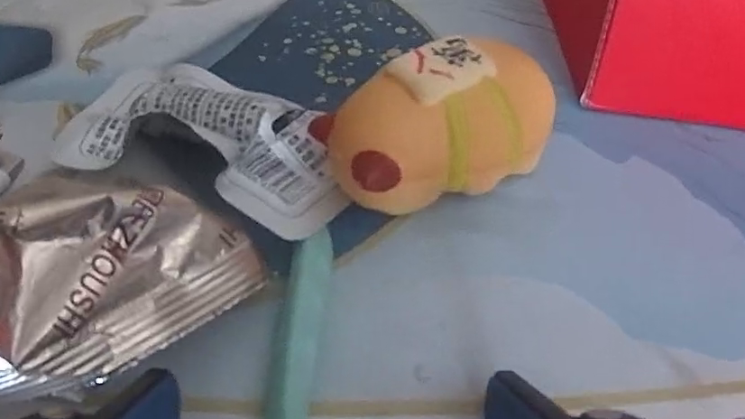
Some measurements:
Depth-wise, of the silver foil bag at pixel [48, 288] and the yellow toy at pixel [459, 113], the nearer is the silver foil bag.
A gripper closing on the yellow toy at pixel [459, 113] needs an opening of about 5 cm.
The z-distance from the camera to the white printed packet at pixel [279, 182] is 20 cm.
